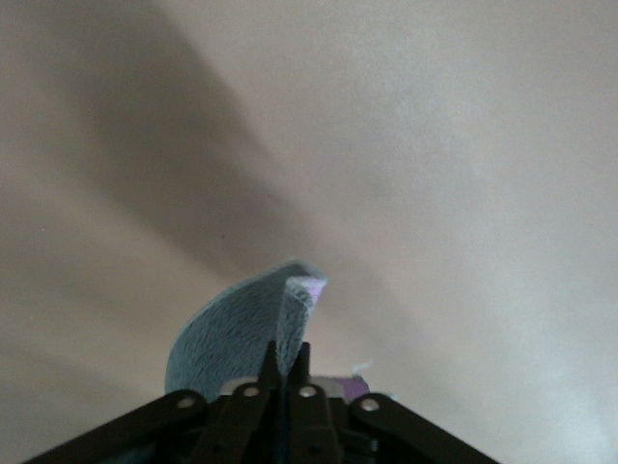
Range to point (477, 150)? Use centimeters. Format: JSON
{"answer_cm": 29.4}
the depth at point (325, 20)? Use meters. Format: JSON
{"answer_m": 0.224}
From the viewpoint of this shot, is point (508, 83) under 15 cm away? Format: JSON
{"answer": false}
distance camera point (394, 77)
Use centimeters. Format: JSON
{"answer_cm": 25.1}
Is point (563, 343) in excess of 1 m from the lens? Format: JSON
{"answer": false}
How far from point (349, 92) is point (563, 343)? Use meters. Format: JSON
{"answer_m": 0.478}
